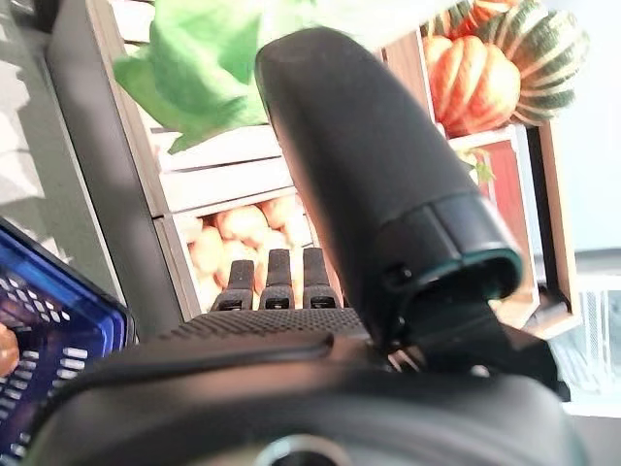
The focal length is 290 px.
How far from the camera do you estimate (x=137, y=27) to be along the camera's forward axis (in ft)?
1.623

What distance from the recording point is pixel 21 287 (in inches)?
16.38

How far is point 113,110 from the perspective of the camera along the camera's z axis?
1.527ft

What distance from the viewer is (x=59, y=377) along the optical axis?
450mm

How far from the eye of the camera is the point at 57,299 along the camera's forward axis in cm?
42.4

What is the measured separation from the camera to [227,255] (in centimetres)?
48.5

